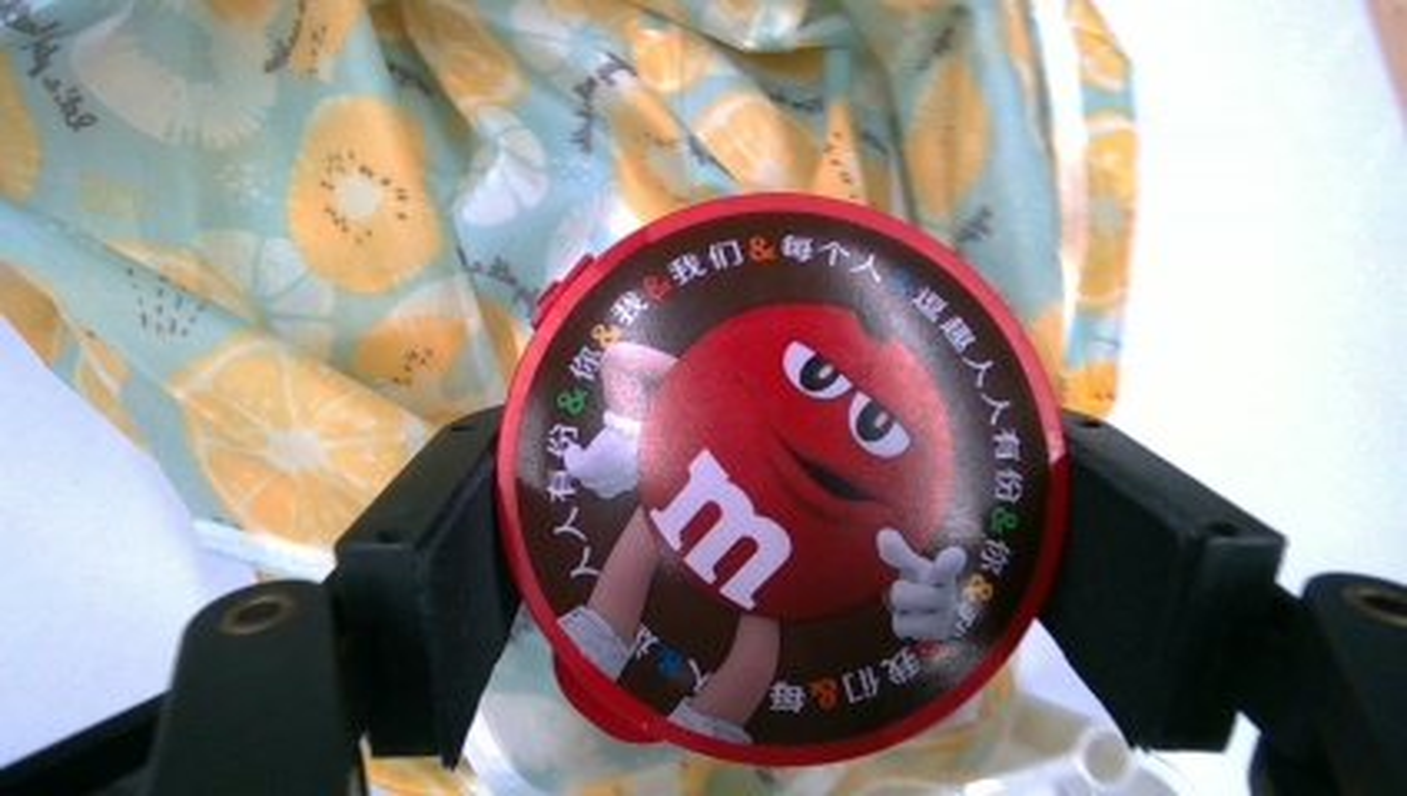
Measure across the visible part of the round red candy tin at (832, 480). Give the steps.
True span ≈ 6.4 cm
Opposite edges: (499, 480), (1063, 480)
Span in the image = 1063 - 499 = 564 px
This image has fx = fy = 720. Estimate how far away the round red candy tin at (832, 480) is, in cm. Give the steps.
Depth = focal length · true span / span in the image = 720 · 6.4 / 564 = 8.2 cm
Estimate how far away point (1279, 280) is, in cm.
25.6
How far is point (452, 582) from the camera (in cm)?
7.2
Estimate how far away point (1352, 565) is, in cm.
24.5
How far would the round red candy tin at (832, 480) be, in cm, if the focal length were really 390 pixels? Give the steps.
Depth = focal length · true span / span in the image = 390 · 6.4 / 564 = 4.4 cm
